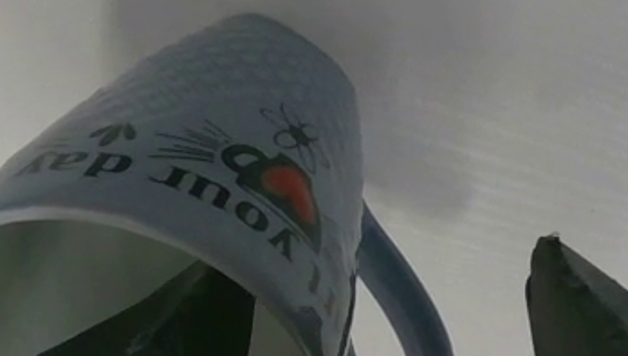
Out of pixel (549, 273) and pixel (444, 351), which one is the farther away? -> pixel (444, 351)
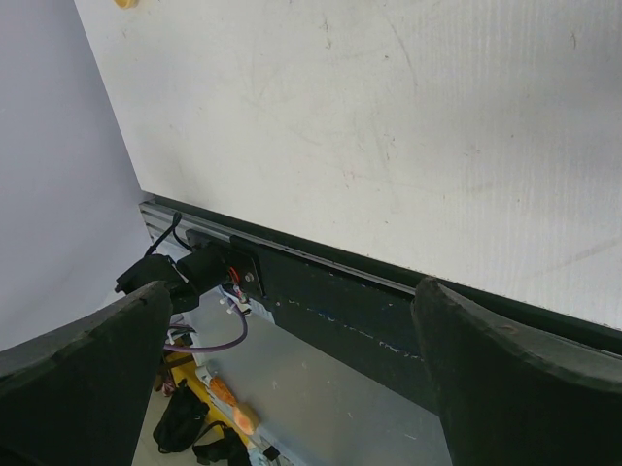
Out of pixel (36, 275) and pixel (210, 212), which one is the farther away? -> pixel (36, 275)
